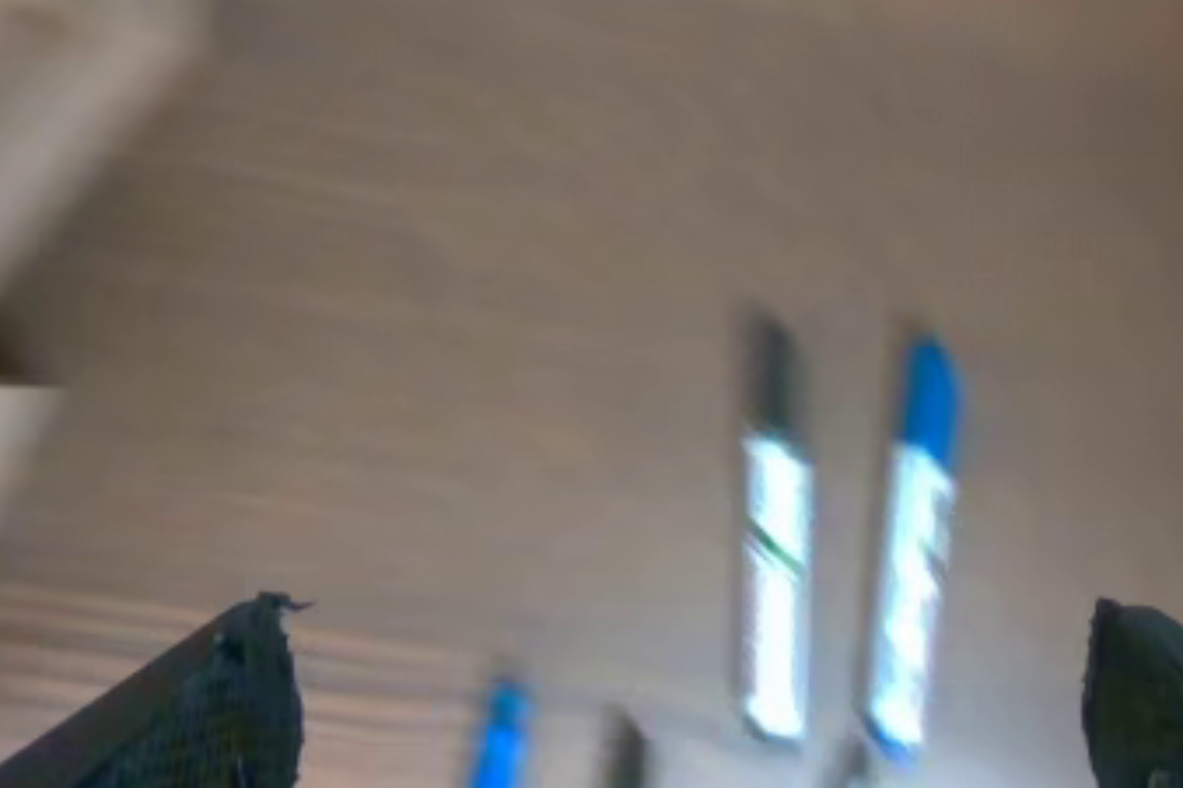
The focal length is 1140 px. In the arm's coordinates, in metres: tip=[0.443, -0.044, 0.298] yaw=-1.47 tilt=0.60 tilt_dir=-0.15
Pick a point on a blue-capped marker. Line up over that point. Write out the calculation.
Blue-capped marker: pixel (925, 460)
Spot straight below the gripper: (550, 474)
Gap right in the image ≈ 0.135 m
Gap up in the image ≈ 0.006 m
Image right, in the arm's axes = (cos(yaw), sin(yaw)) = (cos(-1.47), sin(-1.47)) = (0.101, -0.995)
Image up, in the arm's axes = (-sin(yaw), cos(yaw)) = (0.995, 0.101)
Move = gap right · image right + gap up · image up = 0.135 · (0.101, -0.995) + 0.006 · (0.995, 0.101) = (0.020, -0.134) m
Goal = tip + move = (0.443, -0.044) + (0.020, -0.134) = (0.463, -0.178) m
Length of the move = √(0.020² + (-0.134)²) = 0.135 m
Lined up before the move (within 0.02 m)? 0.135 ≥ 0.02, so no
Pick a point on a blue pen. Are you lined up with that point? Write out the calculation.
Blue pen: pixel (495, 775)
Spot straight below the gripper: (550, 474)
Gap right in the image ≈ -0.015 m
Gap up in the image ≈ -0.099 m
Image right, in the arm's axes = (cos(yaw), sin(yaw)) = (cos(-1.47), sin(-1.47)) = (0.101, -0.995)
Image up, in the arm's axes = (-sin(yaw), cos(yaw)) = (0.995, 0.101)
Move = gap right · image right + gap up · image up = -0.015 · (0.101, -0.995) + (-0.099) · (0.995, 0.101) = (-0.100, 0.005) m
Goal = tip + move = (0.443, -0.044) + (-0.100, 0.005) = (0.343, -0.039) m
Length of the move = √((-0.100)² + 0.005²) = 0.100 m
Lined up (within 0.02 m)? 0.100 ≥ 0.02, so no
